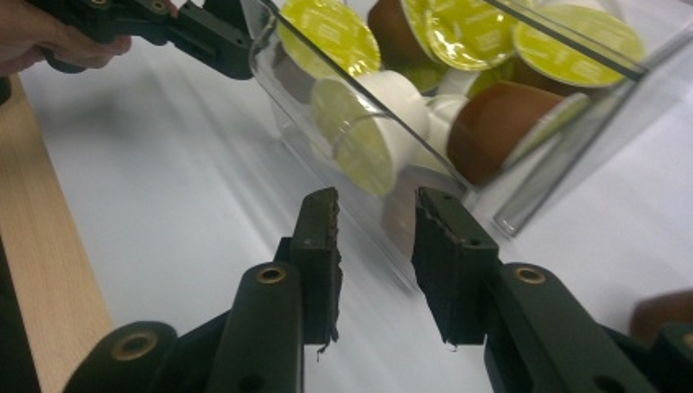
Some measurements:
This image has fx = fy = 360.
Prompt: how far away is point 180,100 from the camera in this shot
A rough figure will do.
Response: 0.27 metres

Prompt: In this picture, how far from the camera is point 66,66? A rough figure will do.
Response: 0.22 metres

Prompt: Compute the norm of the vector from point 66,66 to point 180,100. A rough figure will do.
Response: 0.07 metres

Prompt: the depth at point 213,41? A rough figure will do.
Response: 0.17 metres

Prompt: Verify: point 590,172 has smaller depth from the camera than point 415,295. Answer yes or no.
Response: no

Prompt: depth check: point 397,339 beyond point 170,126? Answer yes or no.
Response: no

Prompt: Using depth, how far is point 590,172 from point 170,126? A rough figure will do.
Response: 0.28 metres

